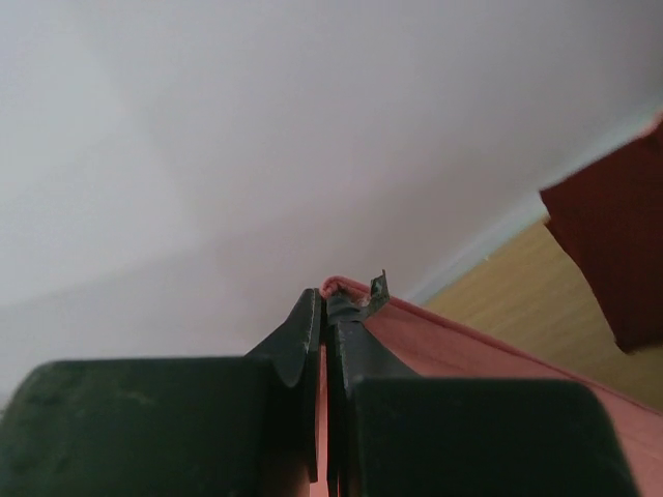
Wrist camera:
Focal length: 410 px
Input: Can you tell me whether point (101, 311) or point (24, 25) is closer to the camera?
Output: Point (24, 25)
Input: Is point (600, 260) nearer to the camera than point (468, 263), or the other way round?
Output: Point (600, 260)
Input: Compare the depth of point (374, 18) and point (175, 373); which is closer to the camera?
Output: Point (175, 373)
Input: please estimate depth for point (164, 235)
[inches]
Output: 21.2 inches
Input: Length of the straight line joining point (600, 260) and point (374, 18) (inches)?
Output: 13.4 inches
